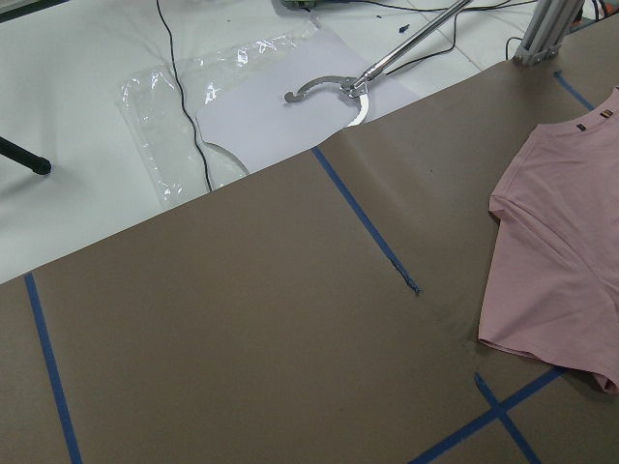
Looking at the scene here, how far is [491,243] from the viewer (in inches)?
22.18

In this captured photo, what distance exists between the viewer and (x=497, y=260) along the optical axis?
0.550 metres

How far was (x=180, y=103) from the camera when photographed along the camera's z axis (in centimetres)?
82.5

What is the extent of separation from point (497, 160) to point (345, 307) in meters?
0.304

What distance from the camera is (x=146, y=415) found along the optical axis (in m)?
0.473

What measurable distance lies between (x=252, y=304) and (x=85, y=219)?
359 mm

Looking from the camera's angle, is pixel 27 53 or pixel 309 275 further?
pixel 27 53

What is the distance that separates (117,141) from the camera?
788 millimetres

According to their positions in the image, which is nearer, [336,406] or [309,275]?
[336,406]

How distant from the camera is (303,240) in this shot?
568mm

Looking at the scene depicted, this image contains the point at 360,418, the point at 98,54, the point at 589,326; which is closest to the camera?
the point at 360,418

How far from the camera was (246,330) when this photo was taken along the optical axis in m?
0.514

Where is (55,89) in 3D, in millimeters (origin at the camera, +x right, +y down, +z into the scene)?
(-483, -276, 851)

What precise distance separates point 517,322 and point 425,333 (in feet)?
0.350

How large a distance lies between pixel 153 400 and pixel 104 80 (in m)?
0.646

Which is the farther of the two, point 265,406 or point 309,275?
point 309,275

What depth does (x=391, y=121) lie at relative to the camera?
65.8cm

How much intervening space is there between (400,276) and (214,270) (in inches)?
8.93

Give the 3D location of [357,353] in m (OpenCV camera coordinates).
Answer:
(0.053, 0.132, 0.500)

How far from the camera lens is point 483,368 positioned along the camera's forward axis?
0.491m

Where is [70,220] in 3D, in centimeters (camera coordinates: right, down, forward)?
(-38.1, -2.2, 71.4)

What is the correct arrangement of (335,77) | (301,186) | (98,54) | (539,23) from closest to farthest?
(301,186) < (539,23) < (335,77) < (98,54)

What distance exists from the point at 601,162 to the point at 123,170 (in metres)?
0.730
